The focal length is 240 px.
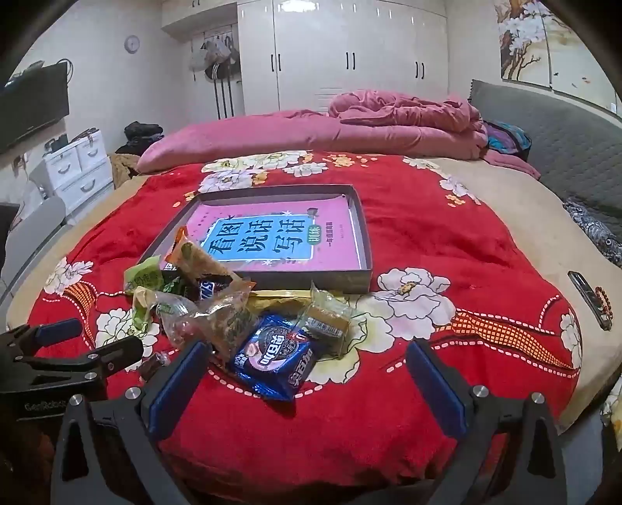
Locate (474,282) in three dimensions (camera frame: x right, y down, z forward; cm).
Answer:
(20.8, 1.3, 24.8)

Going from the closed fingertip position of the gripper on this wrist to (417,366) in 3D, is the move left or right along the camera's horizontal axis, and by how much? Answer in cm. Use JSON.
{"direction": "right", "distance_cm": 5.0}

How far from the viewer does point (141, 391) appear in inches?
2.48

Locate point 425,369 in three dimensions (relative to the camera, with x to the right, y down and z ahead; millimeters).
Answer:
(51, 43, 90)

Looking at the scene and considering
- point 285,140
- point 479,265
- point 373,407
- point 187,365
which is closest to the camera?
point 187,365

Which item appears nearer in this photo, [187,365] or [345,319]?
[187,365]

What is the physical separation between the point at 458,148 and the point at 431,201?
680 millimetres

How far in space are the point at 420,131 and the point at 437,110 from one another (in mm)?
167

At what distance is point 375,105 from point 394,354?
0.849m

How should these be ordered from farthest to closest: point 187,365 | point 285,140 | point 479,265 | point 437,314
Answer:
point 285,140
point 479,265
point 437,314
point 187,365

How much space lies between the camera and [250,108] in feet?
7.086

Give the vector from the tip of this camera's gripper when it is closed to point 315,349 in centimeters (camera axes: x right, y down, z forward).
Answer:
(0.5, 2.9, 6.4)

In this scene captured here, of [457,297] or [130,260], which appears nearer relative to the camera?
[457,297]

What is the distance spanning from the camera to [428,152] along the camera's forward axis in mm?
734

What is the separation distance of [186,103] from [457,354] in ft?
11.941

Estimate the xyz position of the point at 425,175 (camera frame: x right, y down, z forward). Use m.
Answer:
(0.259, -0.213, 0.452)

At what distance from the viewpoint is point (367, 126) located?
0.660 metres

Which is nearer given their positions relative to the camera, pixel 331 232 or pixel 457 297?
pixel 457 297

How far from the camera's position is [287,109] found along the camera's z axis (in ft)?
7.158

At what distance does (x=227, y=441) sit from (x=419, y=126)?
39.53 inches

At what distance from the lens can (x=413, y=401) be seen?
16.2cm

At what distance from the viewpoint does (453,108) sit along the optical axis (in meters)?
0.659

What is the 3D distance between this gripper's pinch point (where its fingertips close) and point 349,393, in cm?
8.1

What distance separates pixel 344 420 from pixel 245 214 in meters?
0.324

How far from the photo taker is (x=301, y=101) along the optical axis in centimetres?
211.6

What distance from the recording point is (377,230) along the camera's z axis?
330mm

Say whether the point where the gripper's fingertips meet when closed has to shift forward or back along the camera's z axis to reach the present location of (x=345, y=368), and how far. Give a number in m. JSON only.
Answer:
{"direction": "forward", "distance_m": 0.059}
